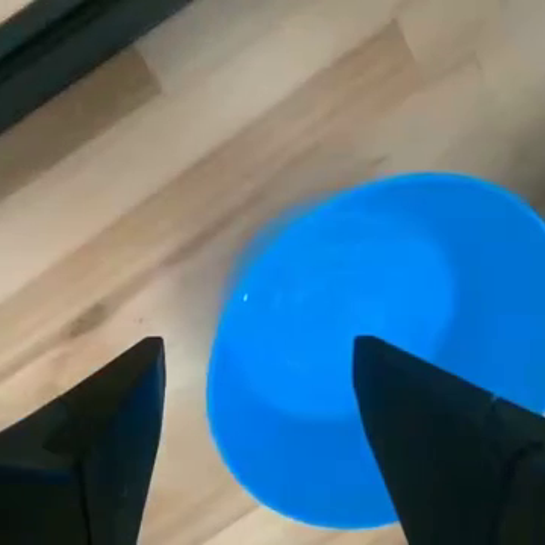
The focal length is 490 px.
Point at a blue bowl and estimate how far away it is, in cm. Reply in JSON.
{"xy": [418, 262], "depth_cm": 18.2}
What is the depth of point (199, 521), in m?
0.209
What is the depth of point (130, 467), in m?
0.078
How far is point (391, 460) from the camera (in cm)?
8.8
